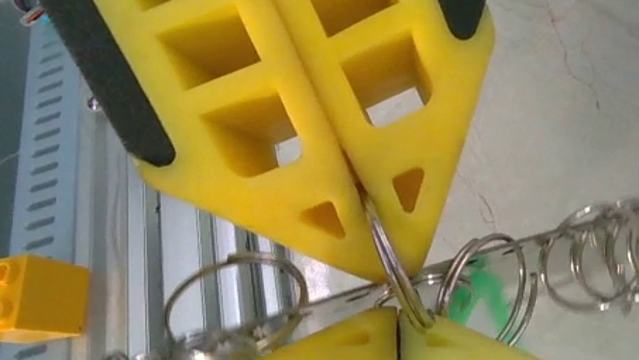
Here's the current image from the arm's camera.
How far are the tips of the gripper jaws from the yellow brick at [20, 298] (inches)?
8.4 in
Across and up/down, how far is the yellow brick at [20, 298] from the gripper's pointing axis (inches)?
left 6.2 in, then down 3.7 in
